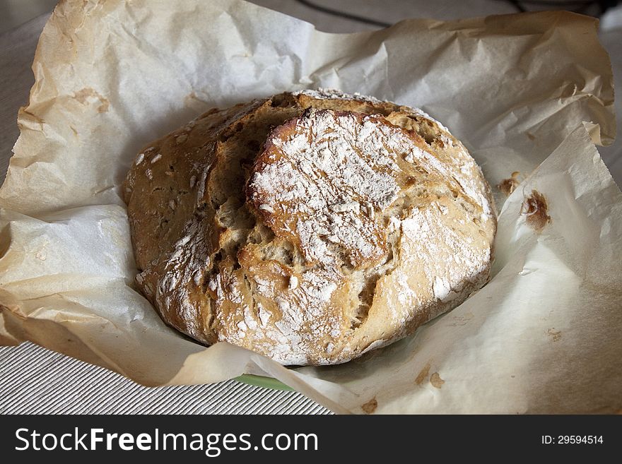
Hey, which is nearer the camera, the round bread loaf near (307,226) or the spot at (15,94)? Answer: That's the round bread loaf near (307,226).
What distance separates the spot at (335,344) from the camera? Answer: Roughly 59.2 centimetres from the viewpoint.
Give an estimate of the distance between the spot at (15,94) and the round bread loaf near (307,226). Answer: The distance is about 34.1 centimetres.
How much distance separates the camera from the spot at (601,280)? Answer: Roughly 61.0 centimetres.
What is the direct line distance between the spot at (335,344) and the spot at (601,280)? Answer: Close to 17.1 centimetres.
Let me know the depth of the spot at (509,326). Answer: Depth: 59.0 centimetres.
